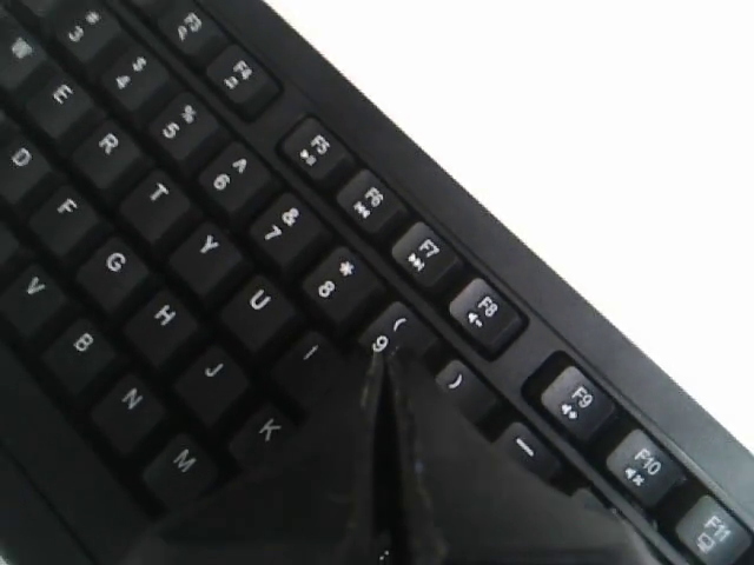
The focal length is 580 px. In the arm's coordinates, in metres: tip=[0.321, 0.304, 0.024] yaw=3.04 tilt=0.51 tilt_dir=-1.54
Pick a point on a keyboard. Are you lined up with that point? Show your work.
Keyboard: at (224, 226)
Going straight down, the gripper lands at: (386, 414)
Gap right in the picture ≈ -0.041 m
Gap up in the picture ≈ 0.045 m
Picture right, in the arm's axes = (cos(yaw), sin(yaw)) = (cos(3.04), sin(3.04)) = (-0.995, 0.101)
Picture up, in the arm's axes = (-sin(yaw), cos(yaw)) = (-0.101, -0.995)
Move = gap right × picture right + gap up × picture up = -0.041 × (-0.995, 0.101) + 0.045 × (-0.101, -0.995) = (0.036, -0.049) m
Goal = tip + move = (0.321, 0.304) + (0.036, -0.049) = (0.357, 0.255) m
Distance to move = √(0.036² + (-0.049)²) = 0.061 m
Lined up (within 0.02 m)? 0.061 ≥ 0.02, so no
